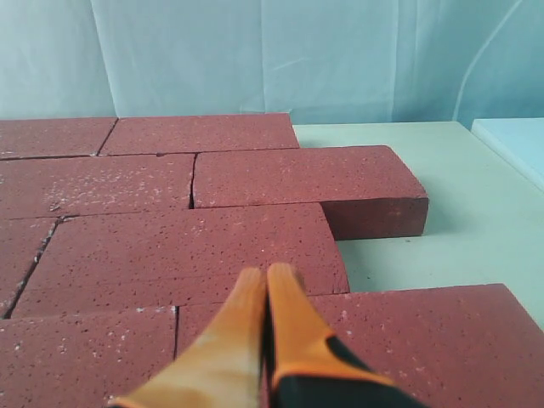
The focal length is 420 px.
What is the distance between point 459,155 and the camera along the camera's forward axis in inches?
23.60

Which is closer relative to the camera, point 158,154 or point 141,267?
point 141,267

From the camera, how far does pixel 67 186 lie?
0.424m

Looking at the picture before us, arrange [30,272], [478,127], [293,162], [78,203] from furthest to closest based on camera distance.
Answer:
[478,127] → [293,162] → [78,203] → [30,272]

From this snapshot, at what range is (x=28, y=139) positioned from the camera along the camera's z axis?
510 mm

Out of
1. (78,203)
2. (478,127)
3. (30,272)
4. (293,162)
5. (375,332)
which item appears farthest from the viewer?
(478,127)

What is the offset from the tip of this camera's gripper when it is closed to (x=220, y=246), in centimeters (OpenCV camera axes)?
(-4.1, 1.7, 22.7)

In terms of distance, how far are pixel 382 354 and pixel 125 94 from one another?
0.578 metres

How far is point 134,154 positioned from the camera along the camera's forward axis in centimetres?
48.6

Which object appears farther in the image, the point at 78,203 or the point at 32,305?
the point at 78,203

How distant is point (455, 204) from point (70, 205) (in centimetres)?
41.6

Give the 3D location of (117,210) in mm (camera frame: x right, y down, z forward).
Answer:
(-142, 22, 389)

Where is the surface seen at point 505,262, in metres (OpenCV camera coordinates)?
(0.228, 0.073, 0.411)

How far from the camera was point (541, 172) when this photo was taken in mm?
532

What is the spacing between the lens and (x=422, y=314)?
0.952ft

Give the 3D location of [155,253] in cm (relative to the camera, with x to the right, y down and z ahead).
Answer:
(-9.3, 5.4, 33.8)

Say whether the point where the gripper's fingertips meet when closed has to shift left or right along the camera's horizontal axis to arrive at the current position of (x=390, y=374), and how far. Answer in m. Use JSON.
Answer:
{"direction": "right", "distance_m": 0.072}

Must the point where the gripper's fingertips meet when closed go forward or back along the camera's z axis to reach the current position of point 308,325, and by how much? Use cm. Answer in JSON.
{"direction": "back", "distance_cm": 3.6}

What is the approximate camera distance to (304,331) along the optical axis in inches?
3.21

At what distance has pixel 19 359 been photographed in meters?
0.254

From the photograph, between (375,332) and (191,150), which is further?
(191,150)

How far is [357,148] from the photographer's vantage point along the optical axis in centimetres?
50.4

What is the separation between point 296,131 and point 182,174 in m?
0.271

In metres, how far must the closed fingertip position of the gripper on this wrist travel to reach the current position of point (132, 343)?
0.179

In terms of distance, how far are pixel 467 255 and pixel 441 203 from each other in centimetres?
9.1

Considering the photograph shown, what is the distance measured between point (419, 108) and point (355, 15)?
19.7 cm

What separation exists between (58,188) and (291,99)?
0.404 metres
